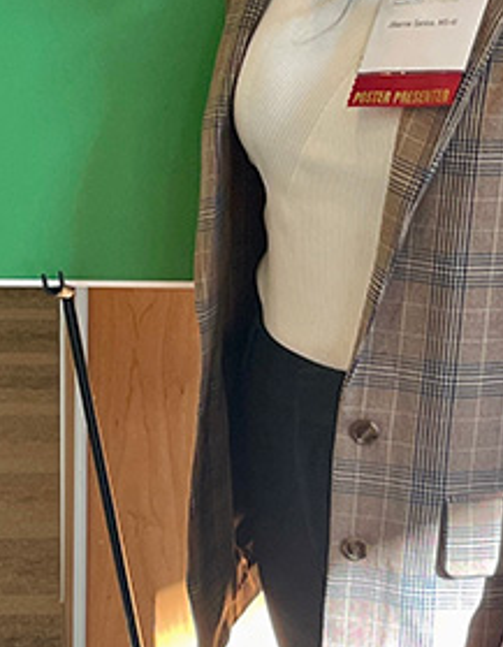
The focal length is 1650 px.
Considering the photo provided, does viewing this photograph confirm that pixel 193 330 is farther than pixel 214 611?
Yes

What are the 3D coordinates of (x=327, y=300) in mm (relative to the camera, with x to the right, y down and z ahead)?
(65, -20, 1419)

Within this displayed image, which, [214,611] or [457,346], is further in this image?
[214,611]

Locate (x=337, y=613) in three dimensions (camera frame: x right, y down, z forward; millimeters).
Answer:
(72, 243, 1429)

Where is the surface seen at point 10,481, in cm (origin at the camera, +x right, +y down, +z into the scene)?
(-60, 39, 414)

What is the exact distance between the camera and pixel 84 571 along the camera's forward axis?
2292mm

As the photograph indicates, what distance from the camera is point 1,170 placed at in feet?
5.66

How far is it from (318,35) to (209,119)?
141mm

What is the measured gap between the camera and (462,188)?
1299 mm

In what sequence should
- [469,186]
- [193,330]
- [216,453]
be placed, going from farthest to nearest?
[193,330], [216,453], [469,186]

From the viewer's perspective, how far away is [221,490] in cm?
162

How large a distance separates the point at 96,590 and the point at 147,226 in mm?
726

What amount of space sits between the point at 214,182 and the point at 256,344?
0.16 metres

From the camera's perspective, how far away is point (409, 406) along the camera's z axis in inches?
53.4

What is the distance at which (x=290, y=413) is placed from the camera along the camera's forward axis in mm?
1468

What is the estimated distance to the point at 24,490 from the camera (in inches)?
160

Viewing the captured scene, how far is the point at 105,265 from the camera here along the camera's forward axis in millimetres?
1767

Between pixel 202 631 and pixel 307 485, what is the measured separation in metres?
0.28

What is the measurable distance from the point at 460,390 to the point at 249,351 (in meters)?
0.29

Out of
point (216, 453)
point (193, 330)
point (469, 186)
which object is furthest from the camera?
point (193, 330)

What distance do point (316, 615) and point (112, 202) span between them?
496 millimetres

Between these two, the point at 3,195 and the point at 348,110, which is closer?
the point at 348,110

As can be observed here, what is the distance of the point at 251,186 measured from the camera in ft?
5.13
